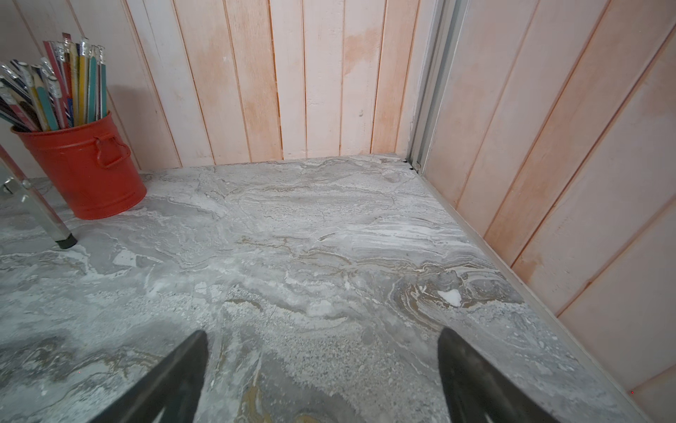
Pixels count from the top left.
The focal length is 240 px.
distance from camera to the point at (127, 21) - 35.3 cm
viewer distance to the point at (330, 224) - 32.0 cm
distance camera to the point at (585, 350) - 24.2 cm
